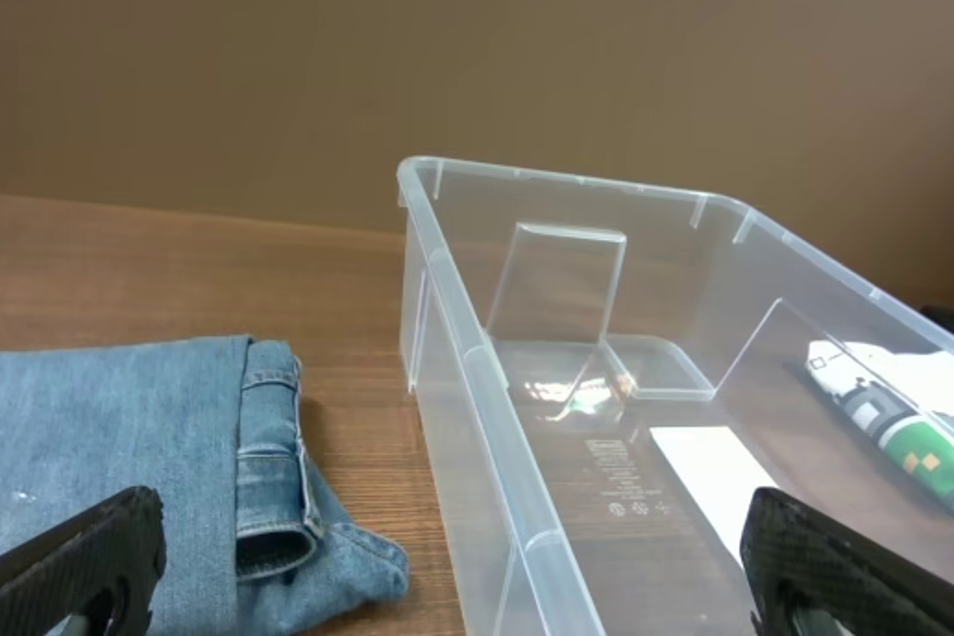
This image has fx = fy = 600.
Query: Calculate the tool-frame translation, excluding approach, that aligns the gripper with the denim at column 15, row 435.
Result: 19.4 cm left, 9.4 cm down
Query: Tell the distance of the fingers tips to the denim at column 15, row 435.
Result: 25.5 cm
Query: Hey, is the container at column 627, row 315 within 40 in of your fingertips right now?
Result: Yep
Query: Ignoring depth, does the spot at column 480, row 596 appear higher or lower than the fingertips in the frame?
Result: Lower
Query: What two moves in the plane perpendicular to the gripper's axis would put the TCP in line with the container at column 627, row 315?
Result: 13.7 cm right, 15.2 cm down
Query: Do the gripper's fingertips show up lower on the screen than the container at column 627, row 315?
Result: Yep
